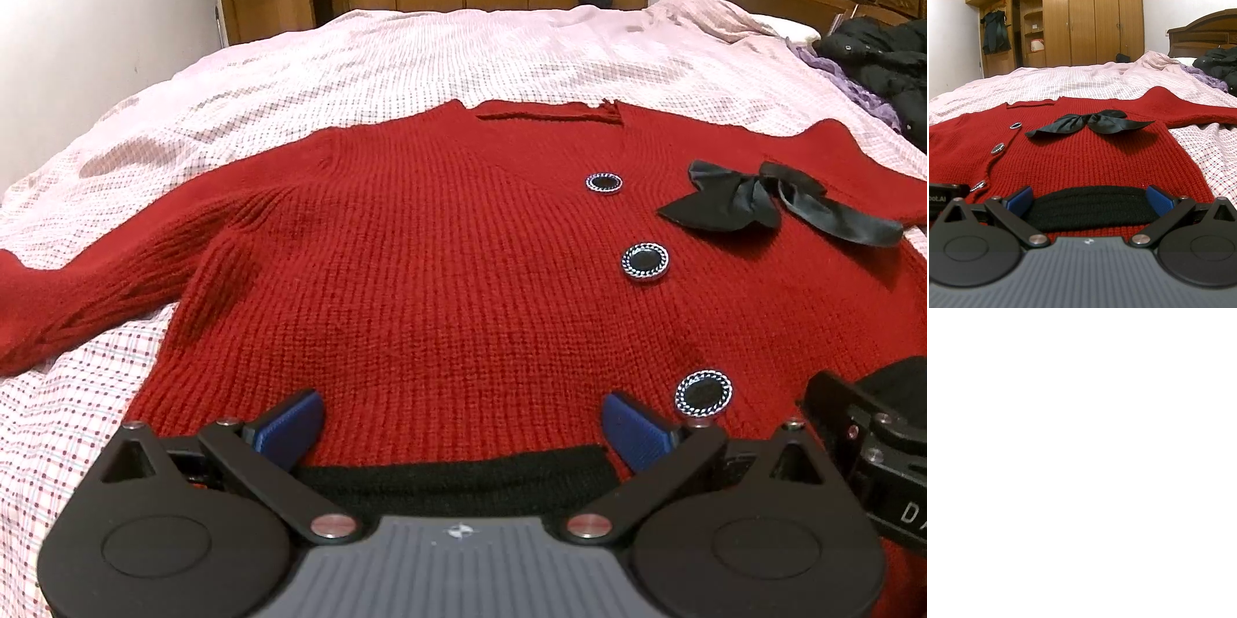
The camera depth at the bow located at 1089,122 is 242 millimetres.
The nearer to the camera, of the spot at 1053,63 and the cardigan located at 1087,153, is the cardigan located at 1087,153.
The distance between the camera and the black hem located at 1089,209 comes out to 119 millimetres.
The distance between the lens and the spot at 1078,29 is 2228 millimetres.
Between the spot at 994,209 and the spot at 1063,218, the one that lies farther from the camera is the spot at 1063,218.
The estimated distance from the black hem located at 1089,209 to the cardigan located at 1087,153 is 77 millimetres.
